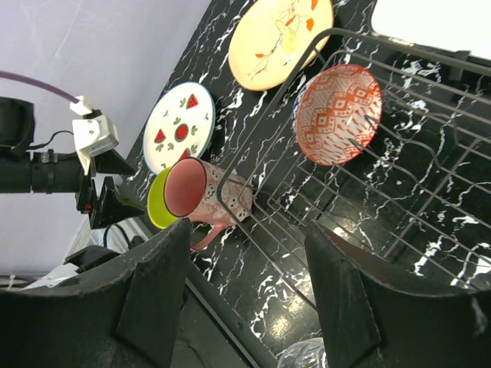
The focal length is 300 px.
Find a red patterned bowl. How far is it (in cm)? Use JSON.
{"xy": [340, 111], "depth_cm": 39.5}
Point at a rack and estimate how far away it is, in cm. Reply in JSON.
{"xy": [406, 201], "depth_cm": 36.3}
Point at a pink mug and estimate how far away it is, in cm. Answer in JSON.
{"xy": [193, 179], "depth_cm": 42.6}
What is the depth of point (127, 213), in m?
0.47
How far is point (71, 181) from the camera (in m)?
0.41
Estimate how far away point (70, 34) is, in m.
0.56
